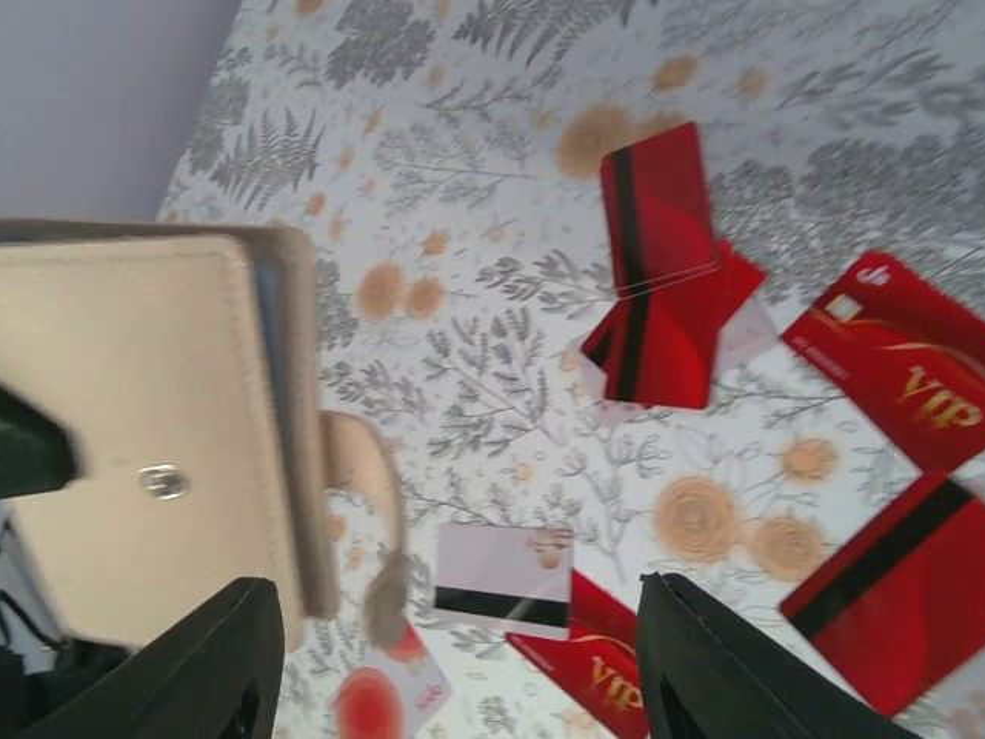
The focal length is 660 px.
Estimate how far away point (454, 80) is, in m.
0.47
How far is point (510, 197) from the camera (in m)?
0.41
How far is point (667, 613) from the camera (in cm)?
8.2
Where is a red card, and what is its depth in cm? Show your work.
Position in the image: (947, 384)
Endpoints: (872, 418), (971, 313)
Apparent size = sqrt((971 - 872)**2 + (418 - 313)**2) = 144 px
Real size ~ 5.5 cm
Distance = focal length * real size / apparent size = 660 * 5.5 / 144 = 25.2 cm
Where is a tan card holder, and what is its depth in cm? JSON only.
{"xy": [103, 314], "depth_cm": 12.7}
